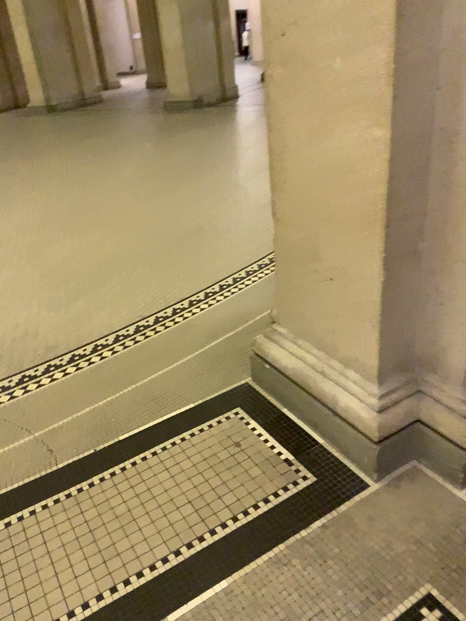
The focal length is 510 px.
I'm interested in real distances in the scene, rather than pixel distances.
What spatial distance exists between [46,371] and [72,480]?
0.77 m

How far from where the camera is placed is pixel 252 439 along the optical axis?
1.91 m

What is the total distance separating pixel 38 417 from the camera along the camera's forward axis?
2.14m

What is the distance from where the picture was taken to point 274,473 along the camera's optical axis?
1.75m

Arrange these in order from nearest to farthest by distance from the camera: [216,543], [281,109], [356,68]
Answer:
1. [356,68]
2. [216,543]
3. [281,109]

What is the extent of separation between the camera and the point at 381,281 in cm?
151

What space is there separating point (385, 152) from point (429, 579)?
113cm

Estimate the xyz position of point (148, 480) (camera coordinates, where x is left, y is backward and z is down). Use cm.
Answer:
(29, -177, 61)

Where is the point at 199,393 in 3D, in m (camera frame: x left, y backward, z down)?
(0.14, -2.19, 0.38)

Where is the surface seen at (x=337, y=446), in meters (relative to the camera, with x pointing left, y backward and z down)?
(-0.37, -1.82, 0.50)

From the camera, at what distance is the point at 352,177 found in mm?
1465

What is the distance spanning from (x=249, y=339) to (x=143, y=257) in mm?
1466

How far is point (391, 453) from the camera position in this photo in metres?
1.68

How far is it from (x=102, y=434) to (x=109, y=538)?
0.50m

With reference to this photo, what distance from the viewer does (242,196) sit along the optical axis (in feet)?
15.8

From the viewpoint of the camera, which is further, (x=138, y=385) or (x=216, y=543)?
(x=138, y=385)

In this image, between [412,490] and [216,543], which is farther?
[412,490]

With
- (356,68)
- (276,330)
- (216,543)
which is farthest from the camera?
(276,330)

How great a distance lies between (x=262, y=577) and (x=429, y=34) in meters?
1.48

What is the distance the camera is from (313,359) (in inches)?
74.6

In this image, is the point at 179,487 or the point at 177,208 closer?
the point at 179,487

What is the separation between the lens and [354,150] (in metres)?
1.42

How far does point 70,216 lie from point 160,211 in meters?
0.87
